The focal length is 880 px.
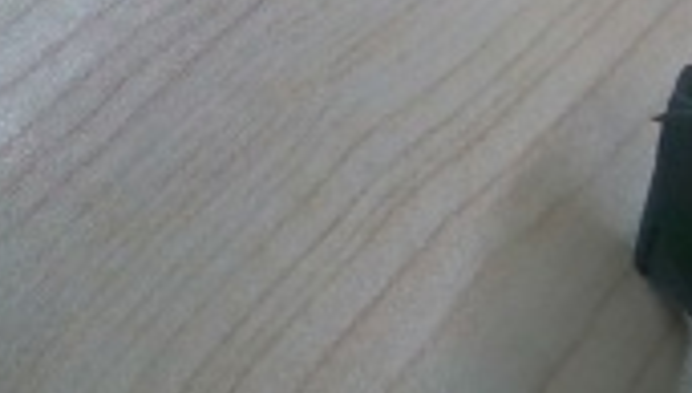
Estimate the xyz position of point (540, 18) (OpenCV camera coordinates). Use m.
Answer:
(0.023, -0.022, 0.115)

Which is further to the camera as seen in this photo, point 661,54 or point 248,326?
point 661,54

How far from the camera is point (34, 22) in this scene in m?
0.101

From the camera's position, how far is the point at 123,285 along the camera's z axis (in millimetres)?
95

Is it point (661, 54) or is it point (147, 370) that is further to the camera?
point (661, 54)

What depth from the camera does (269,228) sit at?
100mm

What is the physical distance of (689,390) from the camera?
0.106 metres

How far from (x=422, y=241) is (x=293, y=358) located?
0.065 feet

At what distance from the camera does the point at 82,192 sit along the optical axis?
0.317ft

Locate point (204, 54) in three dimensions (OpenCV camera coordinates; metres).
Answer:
(-0.017, -0.017, 0.104)

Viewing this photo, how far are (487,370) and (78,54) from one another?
0.190ft

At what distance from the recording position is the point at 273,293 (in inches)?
3.87

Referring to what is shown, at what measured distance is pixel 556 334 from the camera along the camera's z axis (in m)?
0.104

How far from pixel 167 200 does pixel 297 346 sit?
0.021 meters

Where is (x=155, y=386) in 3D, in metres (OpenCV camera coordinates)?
(-0.020, 0.020, 0.093)

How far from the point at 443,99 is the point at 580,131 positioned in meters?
0.016

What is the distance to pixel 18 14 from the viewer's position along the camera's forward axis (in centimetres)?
10.1

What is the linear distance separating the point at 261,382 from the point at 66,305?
0.022 metres

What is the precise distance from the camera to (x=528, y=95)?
112 millimetres

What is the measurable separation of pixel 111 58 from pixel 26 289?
2.9 centimetres
